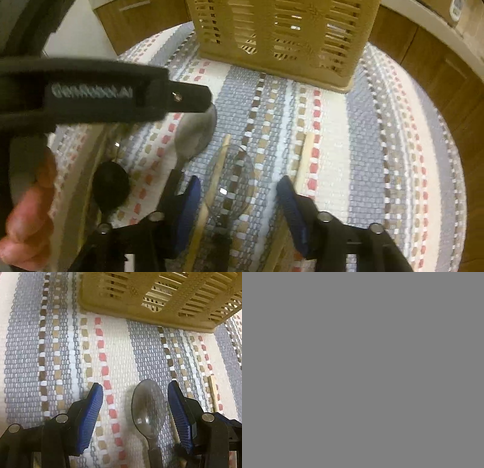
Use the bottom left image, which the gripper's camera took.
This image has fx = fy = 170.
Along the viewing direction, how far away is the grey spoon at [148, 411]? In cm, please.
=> 15
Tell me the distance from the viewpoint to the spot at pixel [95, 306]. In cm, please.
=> 16
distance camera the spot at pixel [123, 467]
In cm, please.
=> 13
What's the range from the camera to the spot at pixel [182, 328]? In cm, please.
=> 19
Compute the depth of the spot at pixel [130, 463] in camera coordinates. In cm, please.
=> 13
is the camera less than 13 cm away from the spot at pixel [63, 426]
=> Yep.
